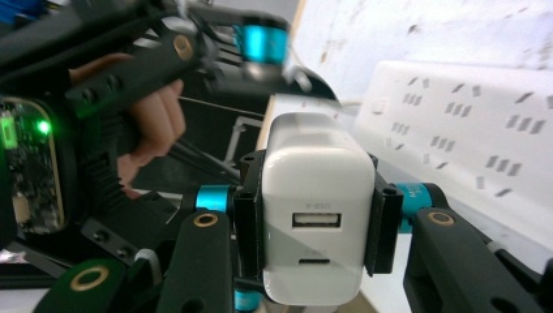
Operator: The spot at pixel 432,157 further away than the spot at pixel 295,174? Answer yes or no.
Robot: yes
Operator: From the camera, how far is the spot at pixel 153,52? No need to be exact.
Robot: 106 mm
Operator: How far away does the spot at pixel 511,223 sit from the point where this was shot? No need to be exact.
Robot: 154 mm
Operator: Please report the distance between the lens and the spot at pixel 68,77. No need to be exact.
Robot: 106 mm
